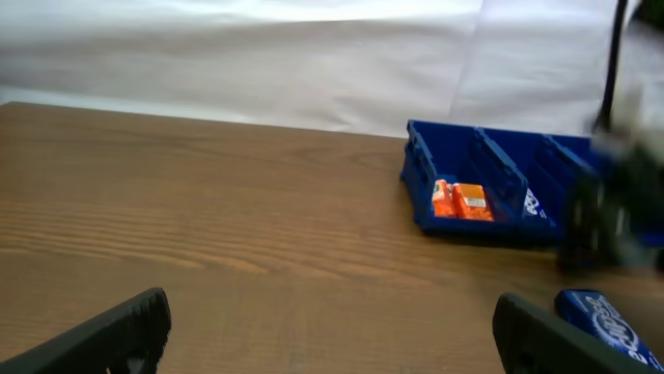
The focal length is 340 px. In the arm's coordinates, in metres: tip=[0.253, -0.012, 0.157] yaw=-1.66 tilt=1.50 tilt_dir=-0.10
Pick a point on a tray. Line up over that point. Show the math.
Tray: at (420, 192)
Spot straight below the gripper: below the image
Error right in the image: about 0.106 m
Error up in the image: about 0.272 m
Image right, in the arm's axes = (cos(yaw), sin(yaw)) = (cos(-1.66), sin(-1.66)) = (-0.089, -0.996)
Image up, in the arm's axes = (-sin(yaw), cos(yaw)) = (0.996, -0.089)
Move = error right * image right + error up * image up = 0.106 * (-0.089, -0.996) + 0.272 * (0.996, -0.089) = (0.261, -0.130) m
Goal = tip + move = (0.253, -0.012) + (0.261, -0.130) = (0.514, -0.142) m
Length of the move = sqrt(0.261^2 + (-0.130)^2) = 0.292 m
Lined up already (within 0.02 m)? 0.292 >= 0.02, so no
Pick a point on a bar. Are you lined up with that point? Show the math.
Bar: at (602, 316)
Spot straight below the gripper: below the image
Error right in the image: about 0.236 m
Error up in the image: about 0.131 m
Image right, in the arm's axes = (cos(yaw), sin(yaw)) = (cos(-1.66), sin(-1.66)) = (-0.089, -0.996)
Image up, in the arm's axes = (-sin(yaw), cos(yaw)) = (0.996, -0.089)
Move = error right * image right + error up * image up = 0.236 * (-0.089, -0.996) + 0.131 * (0.996, -0.089) = (0.109, -0.247) m
Goal = tip + move = (0.253, -0.012) + (0.109, -0.247) = (0.362, -0.259) m
Length of the move = sqrt(0.109^2 + (-0.247)^2) = 0.270 m
Lined up (within 0.02 m)? 0.270 >= 0.02, so no
